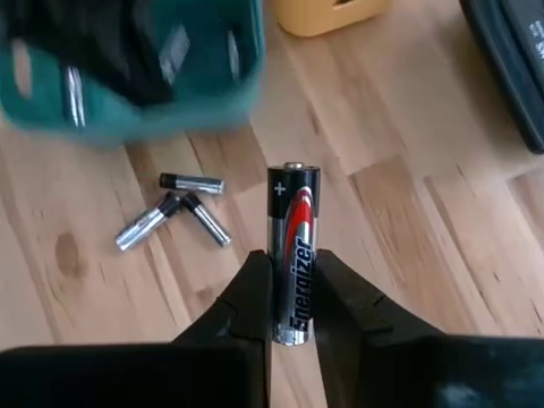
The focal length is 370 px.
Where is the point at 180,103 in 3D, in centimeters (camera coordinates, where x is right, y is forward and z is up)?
(-6.5, 25.9, 7.1)

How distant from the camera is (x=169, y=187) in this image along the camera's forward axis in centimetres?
24.6

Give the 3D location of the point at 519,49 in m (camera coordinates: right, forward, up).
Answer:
(0.144, 0.220, 0.090)

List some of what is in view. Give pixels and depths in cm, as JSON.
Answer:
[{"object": "black-and-red battery", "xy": [294, 268], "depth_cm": 9.4}]

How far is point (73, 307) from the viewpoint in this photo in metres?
0.245

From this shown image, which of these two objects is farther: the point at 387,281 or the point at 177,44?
the point at 177,44

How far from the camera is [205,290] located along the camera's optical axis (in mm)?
243

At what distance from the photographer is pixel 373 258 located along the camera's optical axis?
0.790ft

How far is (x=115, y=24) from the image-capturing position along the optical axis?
0.546 ft

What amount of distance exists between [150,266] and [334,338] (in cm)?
19.6

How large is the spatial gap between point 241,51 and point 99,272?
18.4 centimetres

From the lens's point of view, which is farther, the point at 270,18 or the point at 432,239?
the point at 270,18

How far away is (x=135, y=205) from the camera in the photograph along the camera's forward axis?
0.826ft

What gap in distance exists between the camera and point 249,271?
9.0 centimetres

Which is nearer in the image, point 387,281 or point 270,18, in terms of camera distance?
point 387,281

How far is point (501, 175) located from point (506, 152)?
15mm

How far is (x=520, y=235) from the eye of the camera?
0.782 feet

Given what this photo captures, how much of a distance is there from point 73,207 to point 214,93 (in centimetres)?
12.9
